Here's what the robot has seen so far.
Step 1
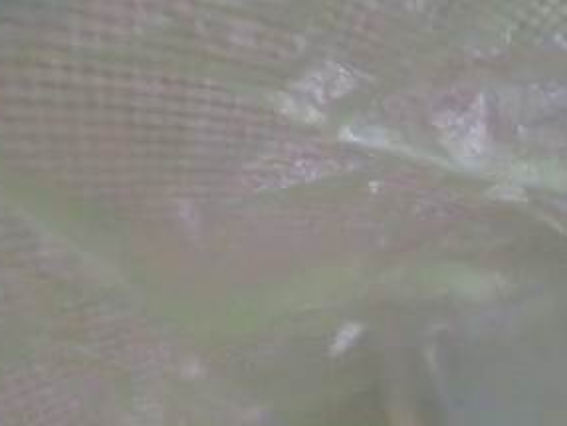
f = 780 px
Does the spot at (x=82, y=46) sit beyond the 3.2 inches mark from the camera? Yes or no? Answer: yes
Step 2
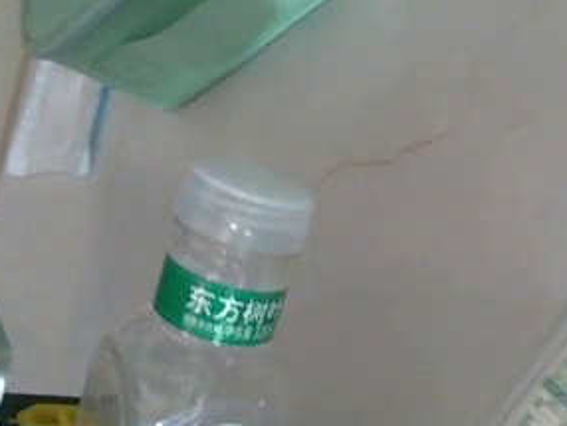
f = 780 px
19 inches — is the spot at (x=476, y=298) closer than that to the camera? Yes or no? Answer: yes
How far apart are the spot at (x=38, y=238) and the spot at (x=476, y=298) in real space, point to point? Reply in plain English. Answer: My estimate is 15.8 inches.
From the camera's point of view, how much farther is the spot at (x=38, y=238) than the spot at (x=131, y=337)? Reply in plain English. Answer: Just about 14.5 inches.
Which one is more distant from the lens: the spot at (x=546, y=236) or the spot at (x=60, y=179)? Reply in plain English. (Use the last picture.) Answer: The spot at (x=60, y=179) is further.
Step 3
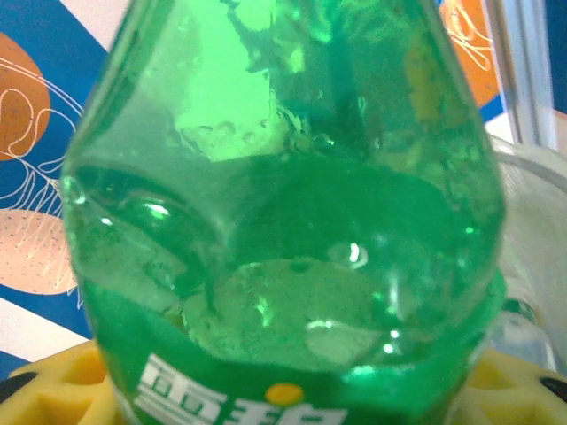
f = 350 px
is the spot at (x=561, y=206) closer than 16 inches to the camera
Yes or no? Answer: yes
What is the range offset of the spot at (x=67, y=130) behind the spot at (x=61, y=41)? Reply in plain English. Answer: 2.1 inches.
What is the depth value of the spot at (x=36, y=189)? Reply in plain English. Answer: It's about 17.6 inches away.
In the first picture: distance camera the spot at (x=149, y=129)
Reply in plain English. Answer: The camera is 5.7 inches from the spot at (x=149, y=129).
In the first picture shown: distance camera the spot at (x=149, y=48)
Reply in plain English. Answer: Somewhere near 5.4 inches.
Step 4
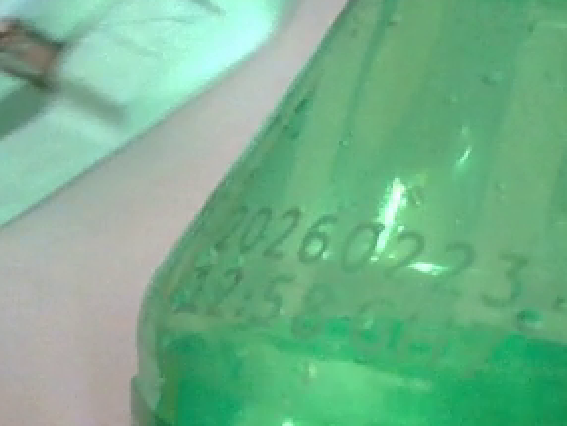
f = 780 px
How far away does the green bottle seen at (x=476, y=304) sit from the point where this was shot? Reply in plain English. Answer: That's 1.9 inches.
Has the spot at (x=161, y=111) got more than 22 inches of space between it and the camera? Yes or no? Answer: no
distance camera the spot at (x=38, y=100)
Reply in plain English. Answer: About 12.0 inches.
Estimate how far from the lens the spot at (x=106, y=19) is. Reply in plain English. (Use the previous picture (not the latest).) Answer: 13.8 inches from the camera.
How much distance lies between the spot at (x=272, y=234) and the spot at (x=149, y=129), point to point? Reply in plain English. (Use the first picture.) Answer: Estimated: 1.7 inches.
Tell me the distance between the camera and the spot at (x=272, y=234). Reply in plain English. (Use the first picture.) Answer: About 7.0 inches from the camera.
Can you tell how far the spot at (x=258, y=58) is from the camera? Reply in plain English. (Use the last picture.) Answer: Its depth is about 12.7 inches.
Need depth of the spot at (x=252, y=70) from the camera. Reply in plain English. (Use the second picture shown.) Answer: That's 18.1 inches.
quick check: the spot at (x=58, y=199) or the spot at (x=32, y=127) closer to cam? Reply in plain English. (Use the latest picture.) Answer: Going with the spot at (x=32, y=127).
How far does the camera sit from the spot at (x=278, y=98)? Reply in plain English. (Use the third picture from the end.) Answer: I'd estimate 17.1 inches.
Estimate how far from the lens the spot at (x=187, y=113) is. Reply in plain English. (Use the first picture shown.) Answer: That's 5.8 inches.
